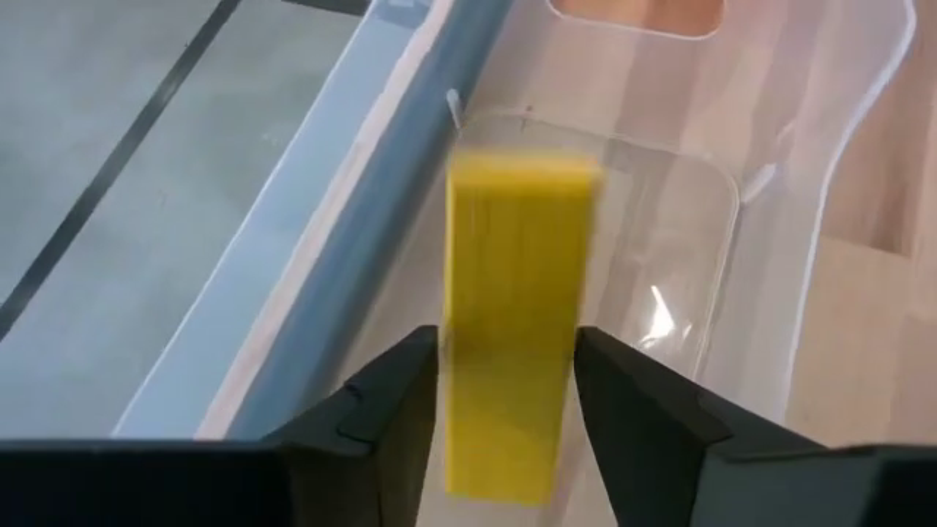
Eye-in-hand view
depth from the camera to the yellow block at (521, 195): 3.6 in.
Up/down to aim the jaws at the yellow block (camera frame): Up.
